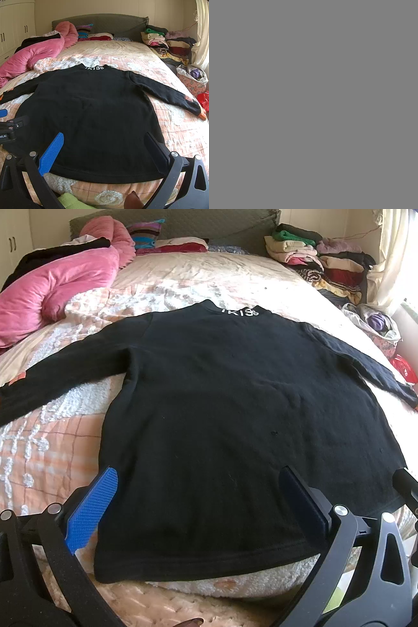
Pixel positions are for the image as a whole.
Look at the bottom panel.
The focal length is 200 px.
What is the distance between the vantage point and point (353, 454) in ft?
0.67

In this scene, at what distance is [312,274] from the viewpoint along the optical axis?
1.09 m

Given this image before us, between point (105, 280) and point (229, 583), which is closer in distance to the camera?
point (229, 583)

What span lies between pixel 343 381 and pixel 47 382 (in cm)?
48.8

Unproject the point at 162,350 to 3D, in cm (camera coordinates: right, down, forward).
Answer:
(-6.9, -10.0, 27.5)

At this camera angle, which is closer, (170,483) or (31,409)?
(170,483)

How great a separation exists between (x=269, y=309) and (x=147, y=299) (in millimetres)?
321

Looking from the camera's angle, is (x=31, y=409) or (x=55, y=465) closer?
(x=55, y=465)

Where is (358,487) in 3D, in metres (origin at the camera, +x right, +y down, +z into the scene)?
(0.184, 0.085, 0.181)

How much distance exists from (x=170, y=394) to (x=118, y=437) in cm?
7.7

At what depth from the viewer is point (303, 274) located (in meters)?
1.11

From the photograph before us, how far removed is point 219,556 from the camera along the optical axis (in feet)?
0.47

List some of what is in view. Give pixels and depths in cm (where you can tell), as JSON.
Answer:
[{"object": "bed", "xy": [202, 280], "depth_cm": 59.6}, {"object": "black long-sleeved sweater", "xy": [229, 407], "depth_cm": 22.2}, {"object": "pink duvet", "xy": [36, 305]}]

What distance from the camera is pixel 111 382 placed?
0.797 feet

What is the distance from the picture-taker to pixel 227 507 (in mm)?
166

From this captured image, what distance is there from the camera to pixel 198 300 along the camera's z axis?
43.3 centimetres

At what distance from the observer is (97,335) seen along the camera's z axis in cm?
29.4

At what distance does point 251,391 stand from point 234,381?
25 mm
